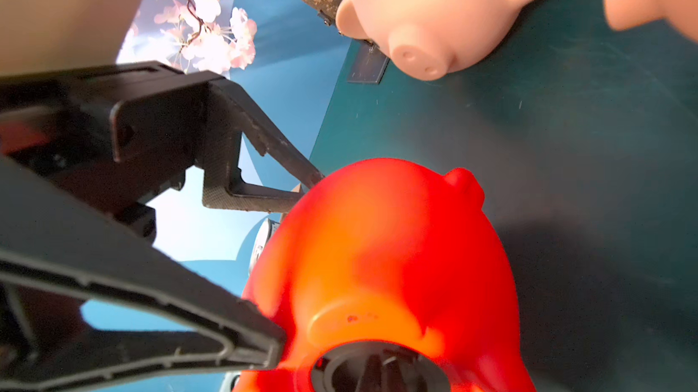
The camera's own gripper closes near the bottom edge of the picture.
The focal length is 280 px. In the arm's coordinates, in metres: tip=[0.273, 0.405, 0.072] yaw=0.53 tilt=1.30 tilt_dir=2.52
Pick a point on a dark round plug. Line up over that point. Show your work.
Dark round plug: pixel (433, 385)
Where the gripper would land: (375, 377)
Gap right in the picture ≈ 0.019 m
Gap up in the picture ≈ -0.003 m
Picture right, in the arm's axes = (cos(yaw), sin(yaw)) = (cos(0.53), sin(0.53)) = (0.863, 0.506)
Picture up, in the arm's axes = (-sin(yaw), cos(yaw)) = (-0.506, 0.863)
Move = gap right × picture right + gap up × picture up = 0.019 × (0.863, 0.506) + (-0.003) × (-0.506, 0.863) = (0.018, 0.007) m
New position = tip + move = (0.273, 0.405) + (0.018, 0.007) = (0.291, 0.412) m
Length of the move = √(0.018² + 0.007²) = 0.019 m
Lined up before the move (within 0.02 m)? 0.019 < 0.02, so yes
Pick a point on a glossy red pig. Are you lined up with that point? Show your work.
Glossy red pig: pixel (389, 275)
Where the gripper would land: (375, 377)
Gap right in the picture ≈ 0.035 m
Gap up in the picture ≈ 0.016 m
Picture right, in the arm's axes = (cos(yaw), sin(yaw)) = (cos(0.53), sin(0.53)) = (0.863, 0.506)
Picture up, in the arm's axes = (-sin(yaw), cos(yaw)) = (-0.506, 0.863)
Move = gap right × picture right + gap up × picture up = 0.035 × (0.863, 0.506) + 0.016 × (-0.506, 0.863) = (0.022, 0.032) m
New position = tip + move = (0.273, 0.405) + (0.022, 0.032) = (0.295, 0.437) m
Length of the move = √(0.022² + 0.032²) = 0.039 m
Lined up (within 0.02 m)? 0.039 ≥ 0.02, so no
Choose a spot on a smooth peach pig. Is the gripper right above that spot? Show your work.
Smooth peach pig: pixel (429, 26)
Where the gripper would land: (375, 377)
Gap right in the picture ≈ 0.044 m
Gap up in the picture ≈ 0.162 m
Picture right, in the arm's axes = (cos(yaw), sin(yaw)) = (cos(0.53), sin(0.53)) = (0.863, 0.506)
Picture up, in the arm's axes = (-sin(yaw), cos(yaw)) = (-0.506, 0.863)
Move = gap right × picture right + gap up × picture up = 0.044 × (0.863, 0.506) + 0.162 × (-0.506, 0.863) = (-0.044, 0.162) m
New position = tip + move = (0.273, 0.405) + (-0.044, 0.162) = (0.229, 0.567) m
Length of the move = √((-0.044)² + 0.162²) = 0.168 m
Lined up (within 0.02 m)? 0.168 ≥ 0.02, so no
